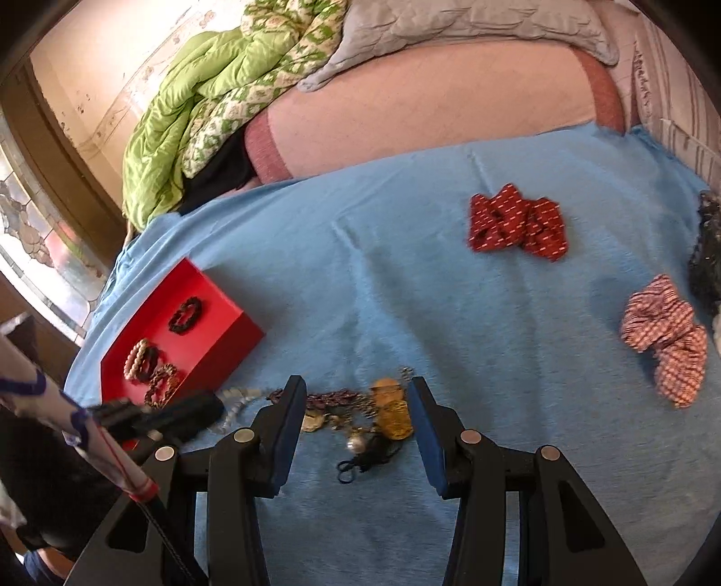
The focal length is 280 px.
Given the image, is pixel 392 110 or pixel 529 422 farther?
pixel 392 110

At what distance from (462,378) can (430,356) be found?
27mm

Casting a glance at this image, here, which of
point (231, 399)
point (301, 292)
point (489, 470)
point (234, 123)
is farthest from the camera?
point (234, 123)

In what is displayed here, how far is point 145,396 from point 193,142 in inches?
22.44

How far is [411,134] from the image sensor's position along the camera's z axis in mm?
396

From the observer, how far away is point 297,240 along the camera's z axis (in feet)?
1.084

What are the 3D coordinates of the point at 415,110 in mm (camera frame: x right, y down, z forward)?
(100, -335, 366)

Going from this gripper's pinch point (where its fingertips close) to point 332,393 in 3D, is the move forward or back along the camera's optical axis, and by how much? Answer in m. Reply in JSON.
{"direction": "forward", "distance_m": 0.060}

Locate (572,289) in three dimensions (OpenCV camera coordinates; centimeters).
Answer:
(16.4, -1.6, 16.2)

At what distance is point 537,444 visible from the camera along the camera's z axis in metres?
0.119

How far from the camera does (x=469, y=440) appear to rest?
0.249 feet

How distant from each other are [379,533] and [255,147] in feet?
2.041

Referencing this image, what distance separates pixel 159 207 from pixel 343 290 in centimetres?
63.1

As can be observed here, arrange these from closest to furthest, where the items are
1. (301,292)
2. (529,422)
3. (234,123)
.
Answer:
(529,422), (301,292), (234,123)

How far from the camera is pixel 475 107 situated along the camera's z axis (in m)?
0.335

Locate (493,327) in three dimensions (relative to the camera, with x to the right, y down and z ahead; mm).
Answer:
(95, 11, 174)

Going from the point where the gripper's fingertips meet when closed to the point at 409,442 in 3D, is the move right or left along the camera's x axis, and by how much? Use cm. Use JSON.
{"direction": "right", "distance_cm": 3.1}

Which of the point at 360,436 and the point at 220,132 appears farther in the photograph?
the point at 220,132

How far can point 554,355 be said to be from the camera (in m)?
0.144

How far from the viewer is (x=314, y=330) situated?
0.232m

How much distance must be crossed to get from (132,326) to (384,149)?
1.686ft

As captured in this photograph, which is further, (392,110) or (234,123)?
(234,123)

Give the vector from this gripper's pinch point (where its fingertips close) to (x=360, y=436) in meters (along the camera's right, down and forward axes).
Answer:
(0.002, 0.041, 0.030)

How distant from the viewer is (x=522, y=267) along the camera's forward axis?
0.191m

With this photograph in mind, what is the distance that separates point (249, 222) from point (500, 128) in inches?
18.22

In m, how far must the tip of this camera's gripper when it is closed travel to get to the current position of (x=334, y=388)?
0.068

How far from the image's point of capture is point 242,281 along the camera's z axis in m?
0.323
